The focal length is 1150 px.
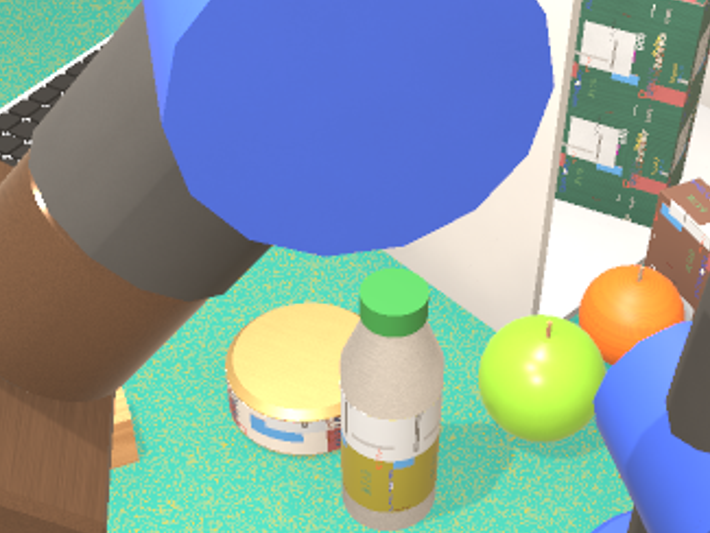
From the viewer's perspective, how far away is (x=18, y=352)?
27.6 centimetres

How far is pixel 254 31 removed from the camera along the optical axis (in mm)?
205

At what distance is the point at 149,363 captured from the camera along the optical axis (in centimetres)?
65.7

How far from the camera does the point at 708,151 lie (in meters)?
0.80

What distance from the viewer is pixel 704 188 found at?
63.7cm

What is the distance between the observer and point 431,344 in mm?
510

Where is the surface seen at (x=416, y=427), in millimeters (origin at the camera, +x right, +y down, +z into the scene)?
(28, 72, 523)

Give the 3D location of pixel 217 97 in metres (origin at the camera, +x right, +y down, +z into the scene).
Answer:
(-0.025, -0.031, 0.213)

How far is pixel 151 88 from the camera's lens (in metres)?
0.24

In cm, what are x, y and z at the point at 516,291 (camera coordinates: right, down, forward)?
(9.1, 1.4, 63.9)

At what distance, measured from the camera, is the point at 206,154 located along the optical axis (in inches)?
8.69

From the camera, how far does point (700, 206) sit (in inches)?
24.61
